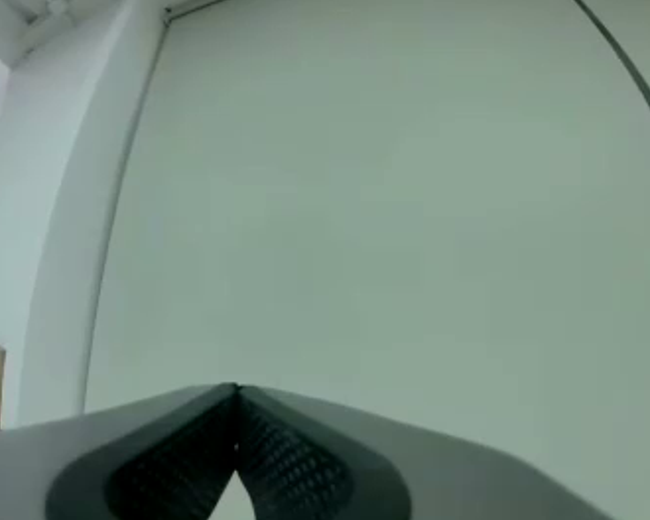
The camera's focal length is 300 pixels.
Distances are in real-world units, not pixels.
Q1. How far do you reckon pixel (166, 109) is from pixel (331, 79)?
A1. About 56.8 cm

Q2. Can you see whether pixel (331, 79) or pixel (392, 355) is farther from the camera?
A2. Pixel (331, 79)

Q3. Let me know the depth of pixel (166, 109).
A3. About 84.1 cm

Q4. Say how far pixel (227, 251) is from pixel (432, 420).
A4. About 56.1 cm

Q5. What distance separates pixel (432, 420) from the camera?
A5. About 54.0 cm

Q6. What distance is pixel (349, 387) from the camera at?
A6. About 57.3 cm

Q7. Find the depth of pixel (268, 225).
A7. About 67.9 cm

